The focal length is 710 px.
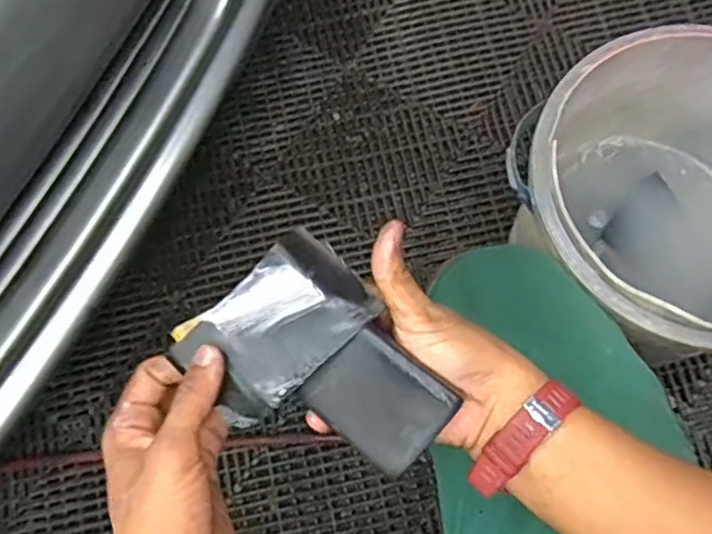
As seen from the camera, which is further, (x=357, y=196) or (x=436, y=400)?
(x=357, y=196)

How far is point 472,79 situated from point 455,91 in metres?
0.031

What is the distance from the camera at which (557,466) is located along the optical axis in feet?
1.291

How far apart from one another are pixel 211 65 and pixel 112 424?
35.4cm

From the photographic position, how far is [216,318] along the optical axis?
421 millimetres

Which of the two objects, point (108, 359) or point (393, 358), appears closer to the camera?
point (393, 358)

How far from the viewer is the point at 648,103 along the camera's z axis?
75.7 centimetres

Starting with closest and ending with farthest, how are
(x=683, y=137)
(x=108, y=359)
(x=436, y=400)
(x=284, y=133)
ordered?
(x=436, y=400), (x=683, y=137), (x=108, y=359), (x=284, y=133)

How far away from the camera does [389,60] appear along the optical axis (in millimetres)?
1010

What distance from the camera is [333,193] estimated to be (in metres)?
0.942

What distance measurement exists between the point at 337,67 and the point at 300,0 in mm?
120

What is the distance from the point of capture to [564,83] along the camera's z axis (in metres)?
0.640

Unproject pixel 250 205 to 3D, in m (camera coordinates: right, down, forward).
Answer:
(-0.139, -0.081, 0.938)

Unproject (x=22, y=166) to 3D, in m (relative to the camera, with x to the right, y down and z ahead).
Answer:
(-0.187, -0.057, 0.398)

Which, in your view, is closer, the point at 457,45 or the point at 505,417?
the point at 505,417

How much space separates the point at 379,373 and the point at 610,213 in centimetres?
49.9

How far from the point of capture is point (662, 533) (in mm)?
371

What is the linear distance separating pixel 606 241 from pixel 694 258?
0.367 feet

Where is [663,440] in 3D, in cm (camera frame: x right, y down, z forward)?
(22.4, 12.7, 51.8)

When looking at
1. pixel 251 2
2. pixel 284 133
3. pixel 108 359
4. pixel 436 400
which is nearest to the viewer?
pixel 436 400

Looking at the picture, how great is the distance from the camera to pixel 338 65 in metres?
1.010

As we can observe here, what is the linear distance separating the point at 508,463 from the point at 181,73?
1.356ft

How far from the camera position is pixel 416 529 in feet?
2.699
